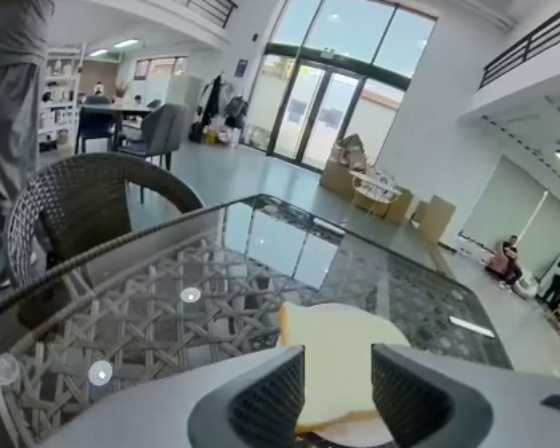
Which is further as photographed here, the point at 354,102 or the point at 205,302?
the point at 354,102

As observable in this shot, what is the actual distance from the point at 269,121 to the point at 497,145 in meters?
4.81

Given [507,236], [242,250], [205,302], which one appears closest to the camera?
[205,302]

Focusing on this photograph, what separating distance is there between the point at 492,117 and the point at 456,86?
34.79 inches

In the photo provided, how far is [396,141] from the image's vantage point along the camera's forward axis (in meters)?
3.32

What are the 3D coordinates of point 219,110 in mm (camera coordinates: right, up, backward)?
(-1342, 2394, -4147)

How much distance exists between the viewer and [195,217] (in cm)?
35.4

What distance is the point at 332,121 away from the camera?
395.7cm

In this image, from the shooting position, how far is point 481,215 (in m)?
2.80

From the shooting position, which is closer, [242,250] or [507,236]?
[242,250]

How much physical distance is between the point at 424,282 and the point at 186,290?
43.3 cm

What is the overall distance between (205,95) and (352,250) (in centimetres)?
500.9

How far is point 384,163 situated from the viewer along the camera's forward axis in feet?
11.63

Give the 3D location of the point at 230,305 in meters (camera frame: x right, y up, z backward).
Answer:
(-0.059, -0.090, -0.221)

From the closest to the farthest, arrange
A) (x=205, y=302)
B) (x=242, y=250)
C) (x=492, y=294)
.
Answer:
(x=205, y=302)
(x=242, y=250)
(x=492, y=294)

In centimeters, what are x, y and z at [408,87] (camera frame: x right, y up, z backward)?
(221.2, 267.0, -294.5)

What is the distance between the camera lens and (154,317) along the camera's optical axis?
182mm

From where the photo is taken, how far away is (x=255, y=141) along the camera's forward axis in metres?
4.73

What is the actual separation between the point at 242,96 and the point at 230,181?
101.02 inches

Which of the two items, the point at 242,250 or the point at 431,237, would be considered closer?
the point at 242,250

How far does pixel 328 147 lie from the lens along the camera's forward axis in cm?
415.6

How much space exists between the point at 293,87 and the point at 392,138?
2391mm

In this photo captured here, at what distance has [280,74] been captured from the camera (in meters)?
4.08
